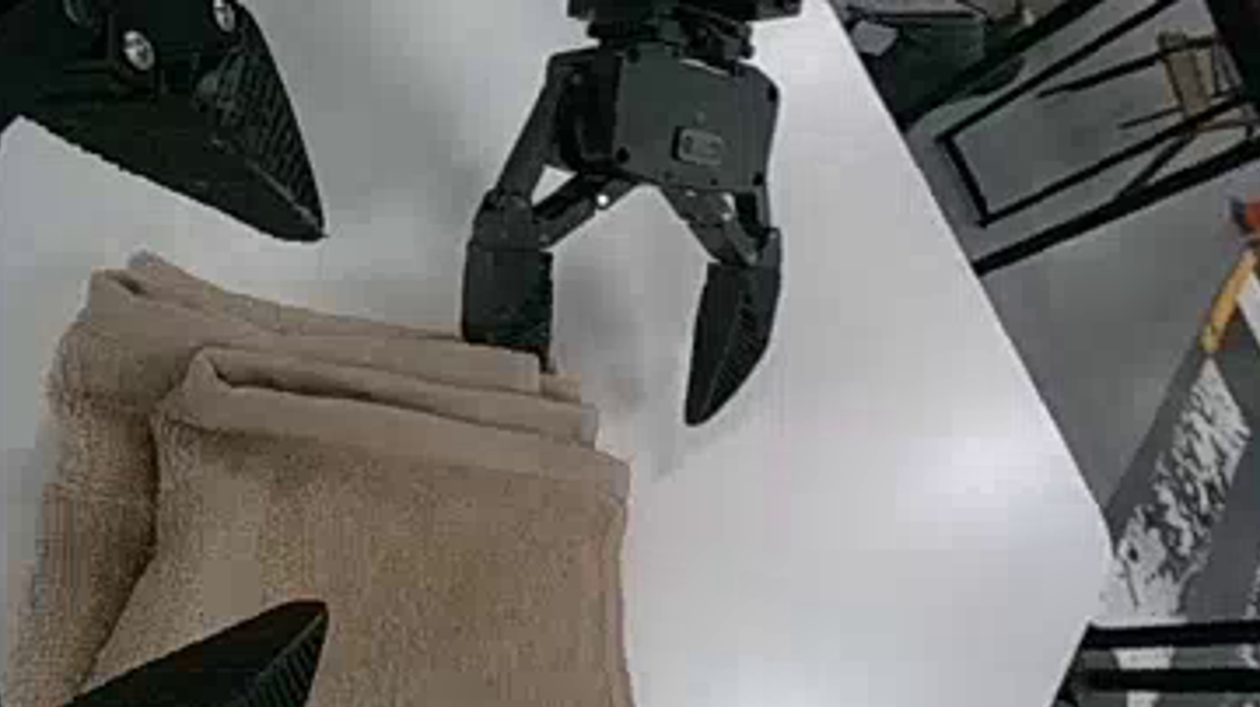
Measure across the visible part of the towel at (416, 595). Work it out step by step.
True size ~ 16.4 cm
Opposite edges: (131, 595), (617, 595)
Size in pixels = 617 - 131 = 486 px
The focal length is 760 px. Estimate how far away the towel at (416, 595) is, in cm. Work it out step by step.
Distance from the camera = focal length * true size / size in pixels = 760 * 16.4 / 486 = 25.6 cm
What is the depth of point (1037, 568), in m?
0.56
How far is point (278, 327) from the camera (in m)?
0.28
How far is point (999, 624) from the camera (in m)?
0.52
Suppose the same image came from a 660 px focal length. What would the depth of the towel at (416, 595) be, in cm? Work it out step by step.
Distance from the camera = focal length * true size / size in pixels = 660 * 16.4 / 486 = 22.3 cm
